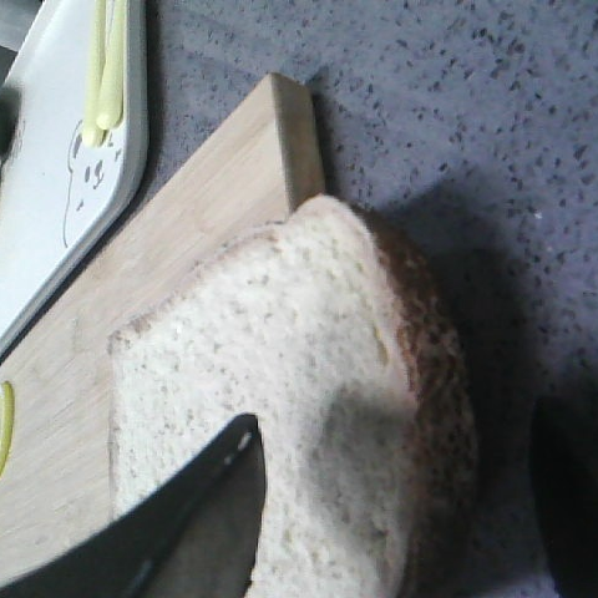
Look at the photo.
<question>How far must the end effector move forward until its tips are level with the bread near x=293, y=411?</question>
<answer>Roughly 2.1 centimeters</answer>
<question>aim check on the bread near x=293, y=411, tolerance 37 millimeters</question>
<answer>Yes</answer>
